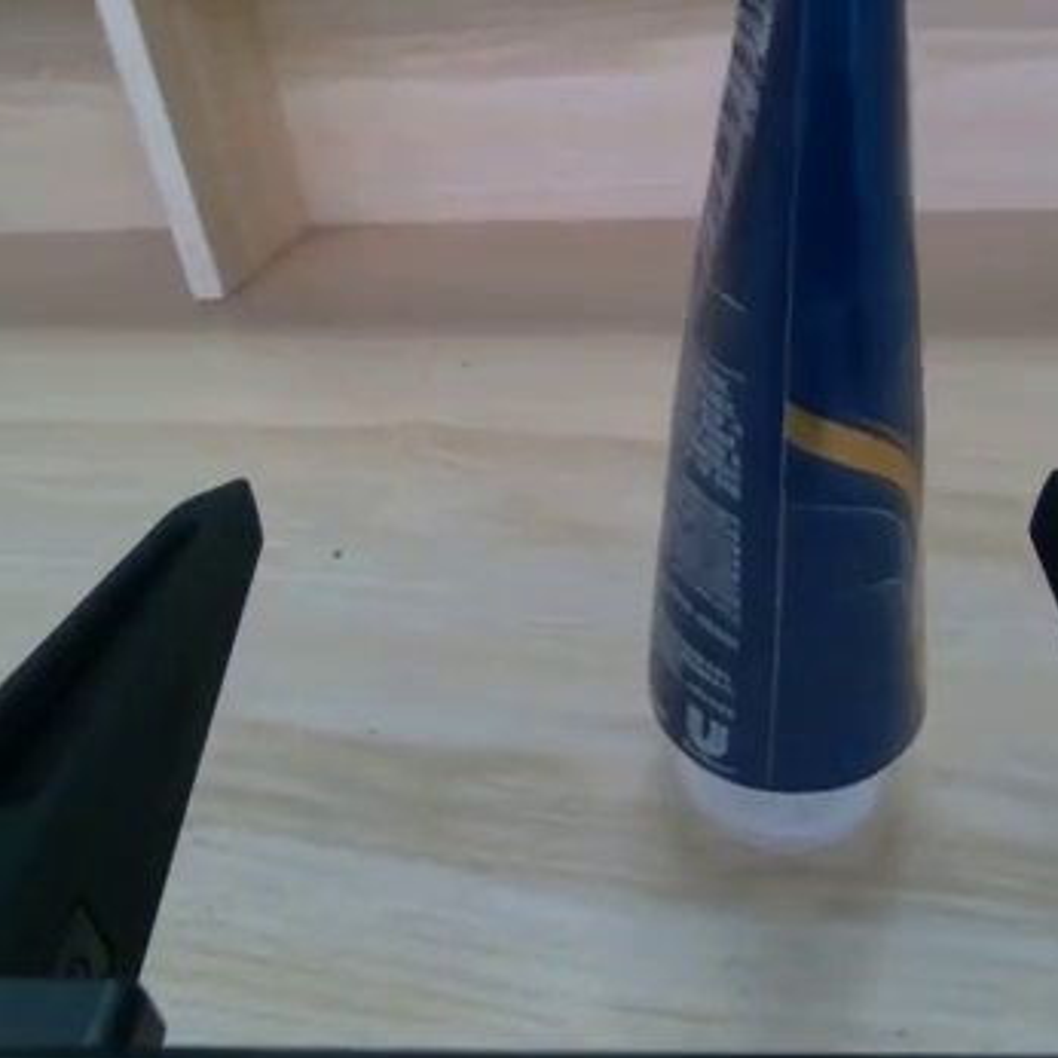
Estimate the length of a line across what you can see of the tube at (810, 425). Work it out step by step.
Real span ~ 3.6 cm
Endpoints: (671, 425), (924, 425)
Span in pixels = 924 - 671 = 253 px
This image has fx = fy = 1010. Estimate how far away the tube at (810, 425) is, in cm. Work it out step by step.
Distance = focal length * real span / span in pixels = 1010 * 3.6 / 253 = 14.4 cm
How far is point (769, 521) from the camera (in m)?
0.15
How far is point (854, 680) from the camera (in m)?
0.17
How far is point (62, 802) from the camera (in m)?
0.08
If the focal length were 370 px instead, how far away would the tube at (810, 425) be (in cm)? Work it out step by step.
Distance = focal length * real span / span in pixels = 370 * 3.6 / 253 = 5.3 cm
